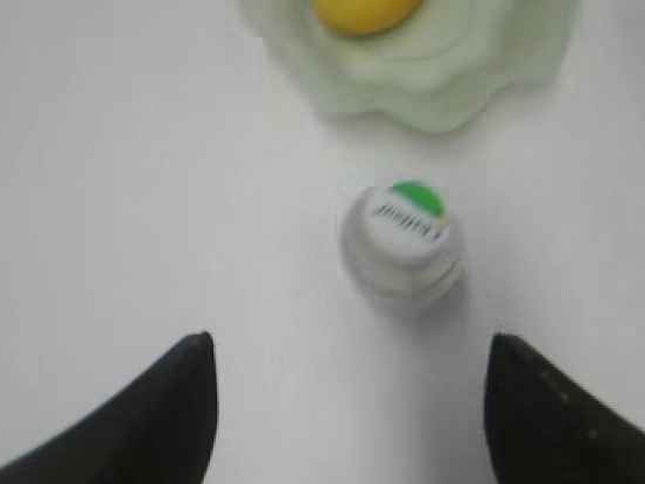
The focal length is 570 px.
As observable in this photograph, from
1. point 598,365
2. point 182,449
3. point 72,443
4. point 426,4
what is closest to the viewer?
point 72,443

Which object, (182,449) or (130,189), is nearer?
(182,449)

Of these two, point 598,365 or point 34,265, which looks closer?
point 598,365

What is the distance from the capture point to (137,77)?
40.1 centimetres

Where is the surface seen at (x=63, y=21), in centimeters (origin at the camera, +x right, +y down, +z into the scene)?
(-18.4, -15.7, 41.2)

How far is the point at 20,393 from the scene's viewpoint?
1.245ft

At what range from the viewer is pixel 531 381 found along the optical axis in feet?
0.313

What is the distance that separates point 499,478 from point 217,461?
28.2cm

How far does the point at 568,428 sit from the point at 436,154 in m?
0.303

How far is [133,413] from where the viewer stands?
0.088 metres

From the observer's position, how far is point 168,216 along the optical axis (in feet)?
1.263

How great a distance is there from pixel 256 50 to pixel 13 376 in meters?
0.267

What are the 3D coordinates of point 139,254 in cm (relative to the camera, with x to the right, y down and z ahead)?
(-12.1, 0.8, 38.4)

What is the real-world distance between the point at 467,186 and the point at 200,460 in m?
0.291

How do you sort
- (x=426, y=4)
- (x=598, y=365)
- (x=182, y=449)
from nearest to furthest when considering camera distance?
(x=182, y=449) < (x=598, y=365) < (x=426, y=4)

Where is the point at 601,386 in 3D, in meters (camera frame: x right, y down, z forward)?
(0.165, 0.086, 0.343)

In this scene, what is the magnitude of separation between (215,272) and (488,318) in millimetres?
176

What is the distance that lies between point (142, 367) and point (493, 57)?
295mm

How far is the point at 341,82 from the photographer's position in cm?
37.1

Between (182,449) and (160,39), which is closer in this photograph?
(182,449)

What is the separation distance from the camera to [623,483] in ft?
0.227

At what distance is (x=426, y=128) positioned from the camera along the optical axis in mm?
347

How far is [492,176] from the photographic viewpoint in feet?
1.198
